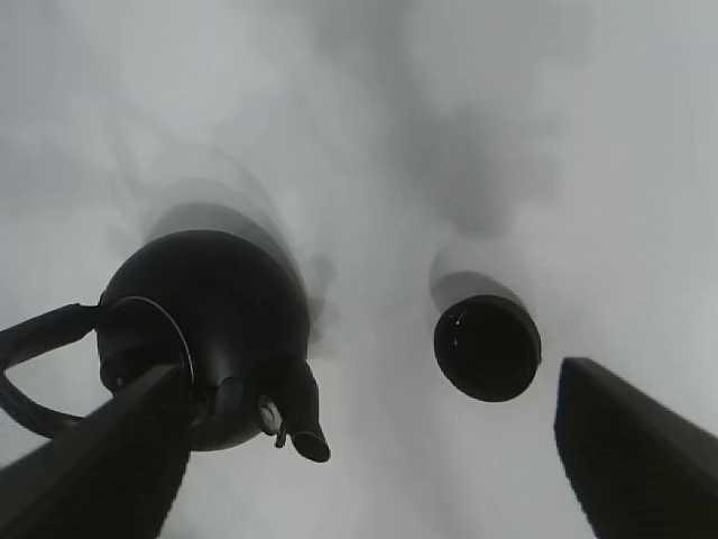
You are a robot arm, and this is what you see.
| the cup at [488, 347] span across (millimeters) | 57 |
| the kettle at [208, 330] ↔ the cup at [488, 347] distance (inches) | 6.0 |
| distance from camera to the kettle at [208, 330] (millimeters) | 292 |
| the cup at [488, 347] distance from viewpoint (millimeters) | 312 |
